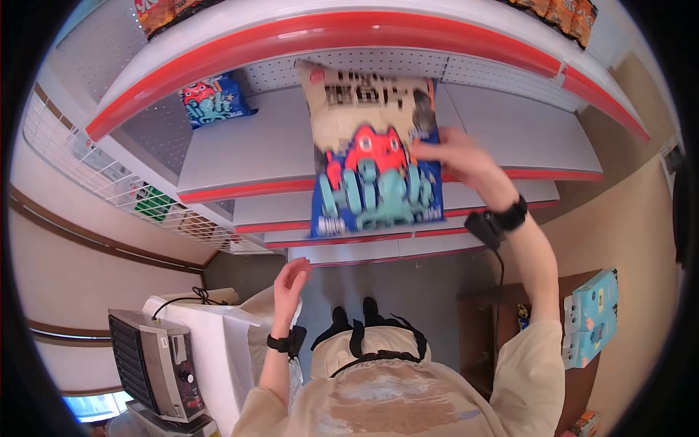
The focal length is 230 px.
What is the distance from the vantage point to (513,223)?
25.4cm

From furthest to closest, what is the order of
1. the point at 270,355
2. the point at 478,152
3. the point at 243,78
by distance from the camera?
the point at 243,78 → the point at 270,355 → the point at 478,152

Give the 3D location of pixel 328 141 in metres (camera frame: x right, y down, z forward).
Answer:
(-0.024, -0.080, 0.248)

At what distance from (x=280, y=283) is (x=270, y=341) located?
13.2cm

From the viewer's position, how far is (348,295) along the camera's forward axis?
4.640 feet

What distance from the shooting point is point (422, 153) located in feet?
0.90

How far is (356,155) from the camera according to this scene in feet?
0.80

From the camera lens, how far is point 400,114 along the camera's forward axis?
0.24m

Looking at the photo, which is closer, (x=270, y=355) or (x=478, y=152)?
(x=478, y=152)

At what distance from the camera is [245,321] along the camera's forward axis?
23.16 inches

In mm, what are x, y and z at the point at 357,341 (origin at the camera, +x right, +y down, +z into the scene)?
(20, 308, 470)

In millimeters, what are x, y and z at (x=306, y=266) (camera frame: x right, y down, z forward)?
(-94, 120, 481)

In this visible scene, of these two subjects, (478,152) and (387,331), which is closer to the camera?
(478,152)

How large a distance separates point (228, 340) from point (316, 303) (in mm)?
891

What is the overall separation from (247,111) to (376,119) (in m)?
0.37

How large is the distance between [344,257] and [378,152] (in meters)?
1.26

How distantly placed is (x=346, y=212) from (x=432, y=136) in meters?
0.16

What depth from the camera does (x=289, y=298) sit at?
0.41m

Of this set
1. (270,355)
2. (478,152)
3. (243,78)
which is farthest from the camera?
(243,78)

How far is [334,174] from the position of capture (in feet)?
0.83

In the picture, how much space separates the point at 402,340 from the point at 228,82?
0.73 m

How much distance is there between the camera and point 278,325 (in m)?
0.40
